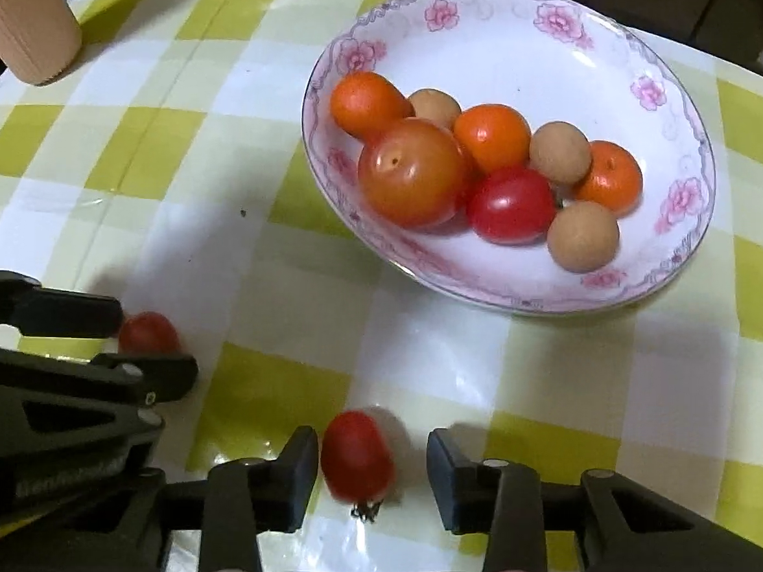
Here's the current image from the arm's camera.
- If the robot grabbed at the view's centre and missed the red tomato at pixel <513, 206>, which way should the next attempt move, right or left?
a) left
b) right
- b)
- Which way should the camera pan to push the flowered white bowl at pixel <541, 54> further from the centre of the view, left or right?
a) left
b) right
- a)
- To protect a centred gripper from the flowered white bowl at pixel <541, 54>, on which side should a bumper pad go, left or right?
a) right
b) left
- a)
